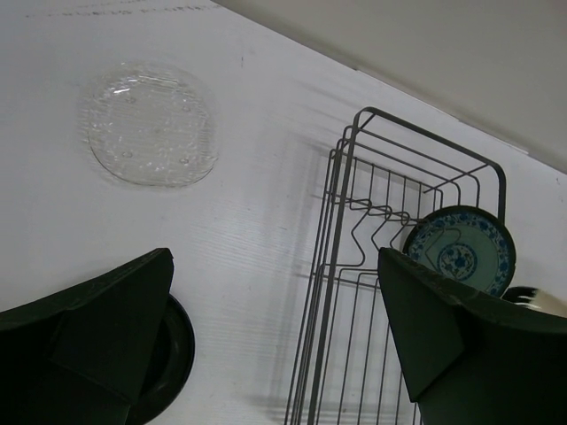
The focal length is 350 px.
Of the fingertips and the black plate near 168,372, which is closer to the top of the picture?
The fingertips
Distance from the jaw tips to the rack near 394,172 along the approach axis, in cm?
Approximately 31.2 centimetres
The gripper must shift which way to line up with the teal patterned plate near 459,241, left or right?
Right
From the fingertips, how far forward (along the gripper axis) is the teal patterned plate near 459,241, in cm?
Approximately 18.4 centimetres
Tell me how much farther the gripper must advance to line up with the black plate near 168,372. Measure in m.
Approximately 0.022 metres
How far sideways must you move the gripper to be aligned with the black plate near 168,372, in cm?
11.9 centimetres to the left
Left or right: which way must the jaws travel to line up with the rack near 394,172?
Right
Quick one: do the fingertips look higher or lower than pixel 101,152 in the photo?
Lower
